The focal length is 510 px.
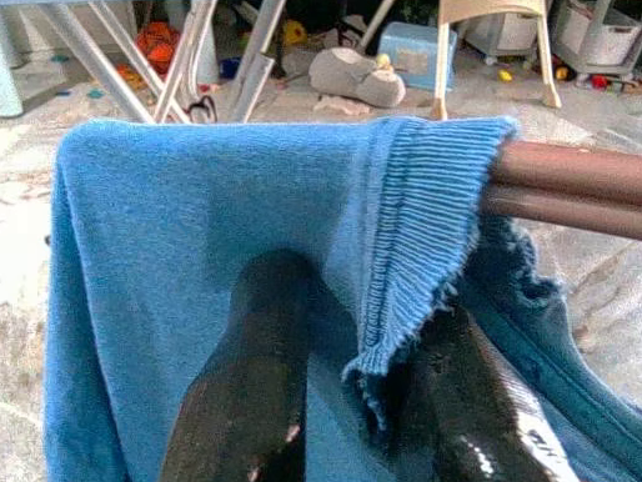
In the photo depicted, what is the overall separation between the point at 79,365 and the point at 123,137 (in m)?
0.06

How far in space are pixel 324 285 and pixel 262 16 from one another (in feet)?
2.21

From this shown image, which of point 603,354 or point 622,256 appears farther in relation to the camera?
point 622,256

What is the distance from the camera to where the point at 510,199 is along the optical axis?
0.07 metres

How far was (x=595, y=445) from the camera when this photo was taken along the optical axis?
0.10 metres

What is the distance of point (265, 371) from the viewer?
6.1 centimetres

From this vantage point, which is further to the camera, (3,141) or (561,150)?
(3,141)

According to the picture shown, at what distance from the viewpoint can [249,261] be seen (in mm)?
96

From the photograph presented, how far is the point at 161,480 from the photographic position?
55 millimetres

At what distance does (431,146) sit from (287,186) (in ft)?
0.09

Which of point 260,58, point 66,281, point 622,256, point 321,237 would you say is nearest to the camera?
point 321,237

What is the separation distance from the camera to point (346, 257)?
0.273 feet

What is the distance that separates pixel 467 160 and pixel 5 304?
1158 millimetres

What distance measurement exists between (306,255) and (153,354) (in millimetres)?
49

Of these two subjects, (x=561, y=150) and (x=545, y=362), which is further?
(x=545, y=362)

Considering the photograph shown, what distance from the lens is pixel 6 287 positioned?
104.2 centimetres

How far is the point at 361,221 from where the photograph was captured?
76 mm

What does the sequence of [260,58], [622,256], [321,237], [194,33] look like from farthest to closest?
[622,256], [194,33], [260,58], [321,237]

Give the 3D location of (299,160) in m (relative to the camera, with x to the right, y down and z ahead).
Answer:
(-0.004, -0.013, 0.083)

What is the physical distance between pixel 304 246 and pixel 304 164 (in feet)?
0.05

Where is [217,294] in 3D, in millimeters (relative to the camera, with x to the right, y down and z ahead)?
(-21, 11, 104)

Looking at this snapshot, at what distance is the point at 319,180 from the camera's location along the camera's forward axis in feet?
0.27

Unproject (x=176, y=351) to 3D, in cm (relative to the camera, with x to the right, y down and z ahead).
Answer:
(-3.2, 2.5, 11.2)
